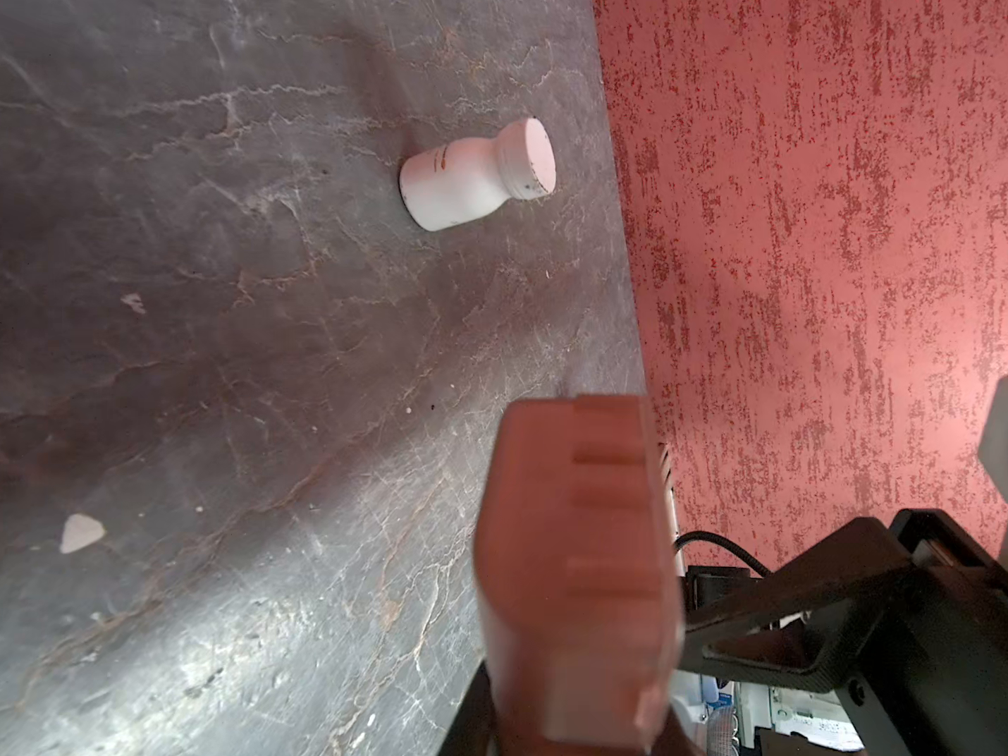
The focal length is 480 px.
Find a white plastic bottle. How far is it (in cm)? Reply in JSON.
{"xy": [461, 179], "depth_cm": 22.7}
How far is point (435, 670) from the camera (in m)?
0.240
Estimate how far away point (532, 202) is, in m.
0.381
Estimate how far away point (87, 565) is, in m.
0.123
